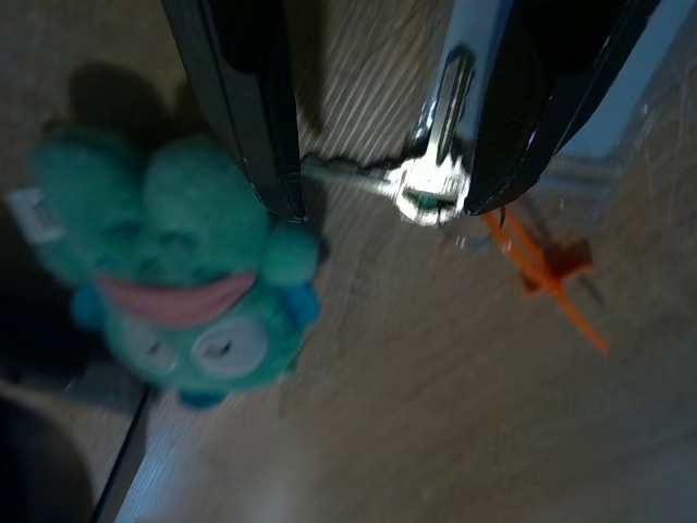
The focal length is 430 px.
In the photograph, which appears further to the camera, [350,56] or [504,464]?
[504,464]

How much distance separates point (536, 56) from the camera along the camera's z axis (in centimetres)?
7.2

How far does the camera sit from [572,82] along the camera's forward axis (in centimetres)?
6.7

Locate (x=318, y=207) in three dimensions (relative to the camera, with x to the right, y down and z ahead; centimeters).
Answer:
(-0.9, -1.9, 14.2)

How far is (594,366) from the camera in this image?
0.18m

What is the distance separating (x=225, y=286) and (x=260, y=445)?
171 mm

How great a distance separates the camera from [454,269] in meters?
0.15

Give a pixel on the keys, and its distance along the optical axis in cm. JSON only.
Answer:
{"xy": [429, 192], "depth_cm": 13.3}

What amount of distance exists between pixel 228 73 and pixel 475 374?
169 millimetres

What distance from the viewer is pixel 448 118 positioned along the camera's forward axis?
117 mm

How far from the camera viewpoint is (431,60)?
10.7cm

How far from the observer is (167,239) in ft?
0.37

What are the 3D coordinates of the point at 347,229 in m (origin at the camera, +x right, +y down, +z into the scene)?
(0.000, -0.012, 0.146)

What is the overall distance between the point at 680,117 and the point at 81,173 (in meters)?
0.15

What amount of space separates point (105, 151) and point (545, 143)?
101mm

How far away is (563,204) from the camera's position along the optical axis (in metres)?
0.13

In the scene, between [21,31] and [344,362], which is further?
[344,362]

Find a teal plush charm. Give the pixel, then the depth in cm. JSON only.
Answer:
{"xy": [181, 272], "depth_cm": 11.8}
